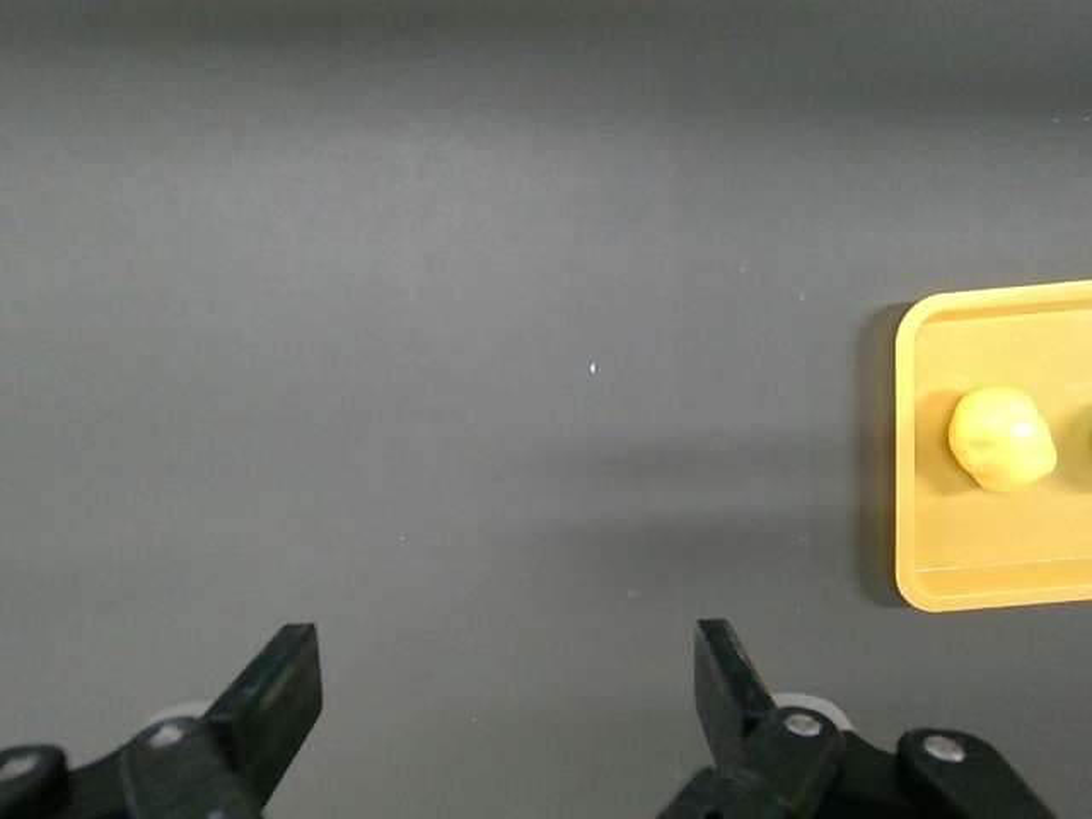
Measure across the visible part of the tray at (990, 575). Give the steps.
Real span ~ 26.4 cm
Opposite edges: (992, 289), (992, 606)
Span in pixels = 606 - 289 = 317 px
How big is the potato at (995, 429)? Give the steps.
Real span ~ 8.7 cm
Opposite edges: (975, 389), (1025, 488)
Span in pixels = sqrt((1025 - 975)**2 + (488 - 389)**2) = 111 px
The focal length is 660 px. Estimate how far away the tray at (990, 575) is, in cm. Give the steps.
Depth = focal length * real span / span in pixels = 660 * 26.4 / 317 = 55.0 cm
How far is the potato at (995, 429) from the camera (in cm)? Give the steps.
Depth = focal length * real span / span in pixels = 660 * 8.7 / 111 = 51.7 cm
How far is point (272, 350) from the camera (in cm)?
54.5
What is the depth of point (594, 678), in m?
0.592
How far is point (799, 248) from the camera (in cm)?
52.9
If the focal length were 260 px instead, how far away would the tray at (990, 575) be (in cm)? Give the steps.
Depth = focal length * real span / span in pixels = 260 * 26.4 / 317 = 21.7 cm
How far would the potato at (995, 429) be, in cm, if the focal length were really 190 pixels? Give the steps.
Depth = focal length * real span / span in pixels = 190 * 8.7 / 111 = 14.9 cm
